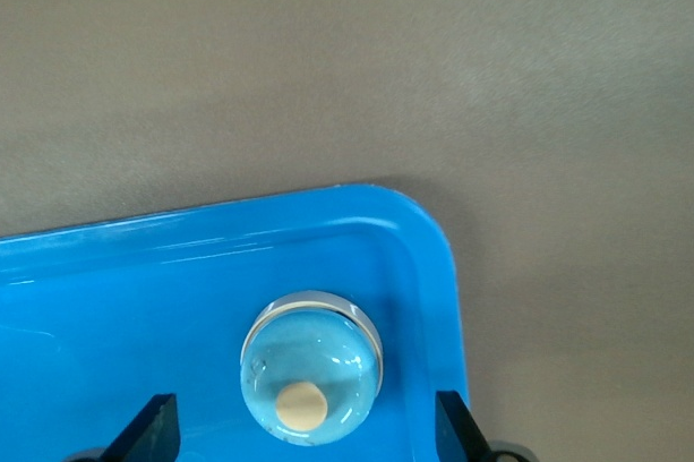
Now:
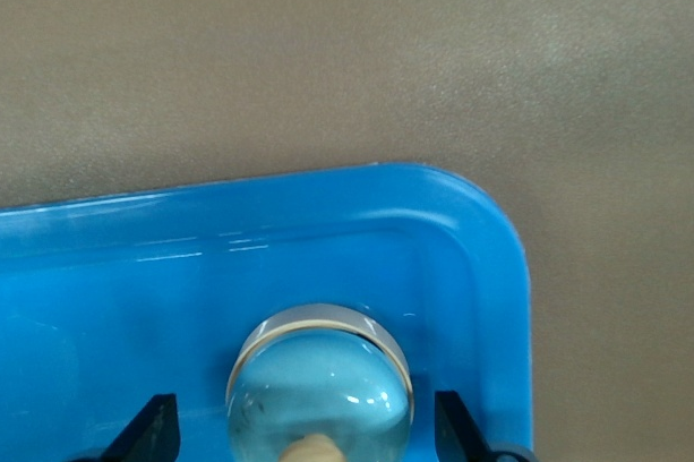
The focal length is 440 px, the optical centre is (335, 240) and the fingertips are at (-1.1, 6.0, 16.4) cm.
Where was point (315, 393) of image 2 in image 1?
[304, 354]
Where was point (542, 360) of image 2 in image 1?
[474, 329]
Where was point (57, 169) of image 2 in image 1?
[113, 195]
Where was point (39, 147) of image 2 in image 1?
[100, 180]
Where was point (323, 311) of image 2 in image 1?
[312, 296]
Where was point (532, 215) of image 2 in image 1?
[469, 218]
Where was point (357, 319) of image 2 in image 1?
[339, 302]
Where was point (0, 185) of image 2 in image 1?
[72, 208]
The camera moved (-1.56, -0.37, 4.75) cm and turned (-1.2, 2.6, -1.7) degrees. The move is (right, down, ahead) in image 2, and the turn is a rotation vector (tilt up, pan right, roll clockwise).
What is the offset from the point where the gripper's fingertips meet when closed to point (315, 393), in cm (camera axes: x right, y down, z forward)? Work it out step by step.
In image 1: (304, 354)
Lens distortion: small
Corrected for the turn = (304, 354) rotated by (1.2, -2.6, 1.7) degrees = (281, 343)
Disparity in y = 343 - 393 = -50 px
Pixels from centre = 343 - 240 = 103 px
Depth = (focal length * move down - pixels from centre * move ahead) / disparity = (440 * (-0.37) - 103 * 4.75) / (-50) = (-162.8 - 489.25) / (-50) = -652.05 / (-50) = 13.0 cm
Right of the camera = (x - centre x) * depth / focal length = (315 - 335) * 13.0 / 440 = -0.6 cm
Down from the camera = (y - centre y) * depth / focal length = (393 - 240) * 13.0 / 440 = 4.5 cm
From the fingertips = (right, down, depth) - fingertips = (-0.6, 4.5, 13.0) - (-1.1, 6.0, 16.4) = (0.5, -1.5, -3.4) cm
Is that point where the fingertips would close? no
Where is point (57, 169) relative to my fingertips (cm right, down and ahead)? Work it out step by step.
In image 1: (113, 195)
Lens distortion: small
Corrected for the turn = (113, 195) rotated by (1.2, -2.6, 1.7) degrees = (88, 177)
Disparity in x = 88 - 57 = 31 px
Pixels from centre = 88 - 335 = -247 px
Depth = (focal length * move right - pixels from centre * move ahead) / disparity = (440 * (-1.56) - (-247) * 4.75) / 31 = (-686.4 - (-1173.25)) / 31 = 486.85 / 31 = 15.7 cm
Right of the camera ≈ -10.1 cm
Down from the camera ≈ -2.6 cm
From the fingertips = (right, down, depth) - fingertips = (-10.1, -2.6, 15.7) - (-1.1, 6.0, 16.4) = (-9.0, -8.6, -0.7) cm
Is that point where the fingertips would close? no
